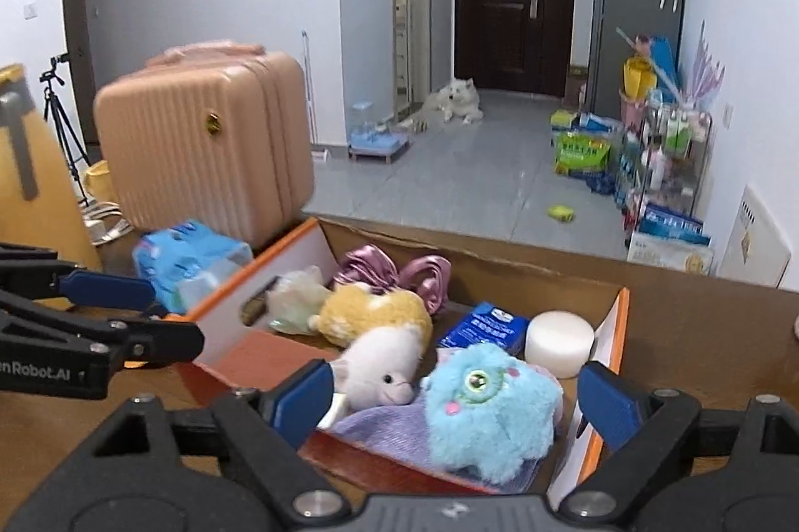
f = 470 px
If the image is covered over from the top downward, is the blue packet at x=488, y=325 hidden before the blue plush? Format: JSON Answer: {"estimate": "yes"}
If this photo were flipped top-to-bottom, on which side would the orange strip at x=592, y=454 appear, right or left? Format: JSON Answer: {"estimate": "right"}
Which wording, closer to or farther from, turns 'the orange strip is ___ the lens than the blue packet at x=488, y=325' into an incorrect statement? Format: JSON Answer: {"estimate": "farther from"}
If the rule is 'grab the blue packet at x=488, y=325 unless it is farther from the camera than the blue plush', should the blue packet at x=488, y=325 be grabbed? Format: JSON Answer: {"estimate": "no"}
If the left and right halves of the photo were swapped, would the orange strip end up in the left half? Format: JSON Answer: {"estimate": "yes"}
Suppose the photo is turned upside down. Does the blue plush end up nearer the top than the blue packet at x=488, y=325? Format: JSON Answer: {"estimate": "yes"}
